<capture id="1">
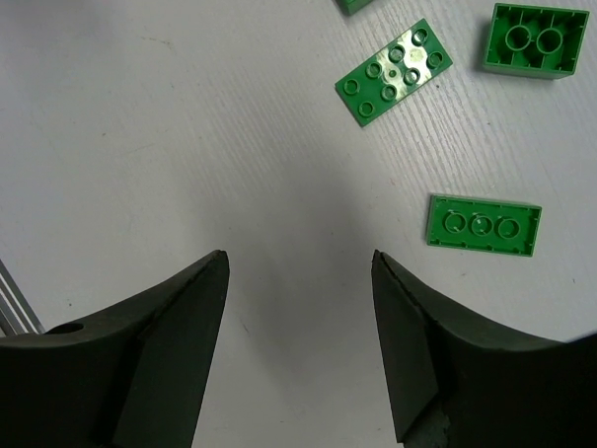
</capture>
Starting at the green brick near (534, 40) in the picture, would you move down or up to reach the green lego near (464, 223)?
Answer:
down
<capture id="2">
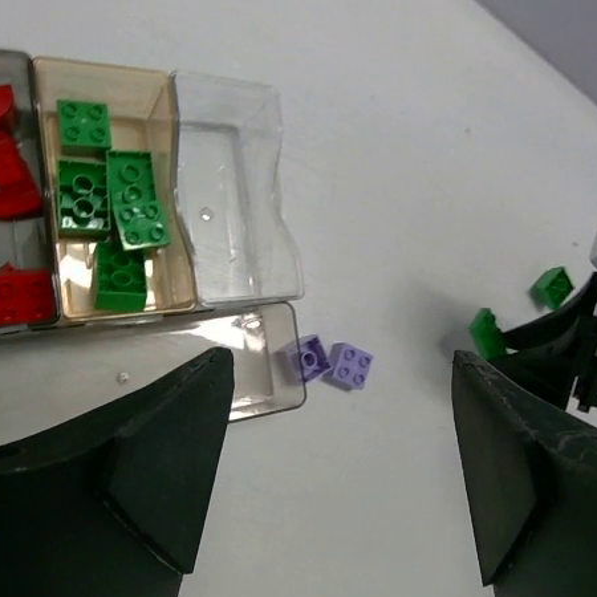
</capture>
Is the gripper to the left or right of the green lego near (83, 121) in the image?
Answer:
right
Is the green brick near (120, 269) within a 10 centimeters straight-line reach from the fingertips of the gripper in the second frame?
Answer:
nope
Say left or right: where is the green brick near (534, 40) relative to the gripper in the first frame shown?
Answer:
right
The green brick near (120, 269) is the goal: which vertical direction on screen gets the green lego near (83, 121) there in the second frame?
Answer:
down
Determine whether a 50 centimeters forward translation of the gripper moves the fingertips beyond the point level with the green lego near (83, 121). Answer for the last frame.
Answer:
yep
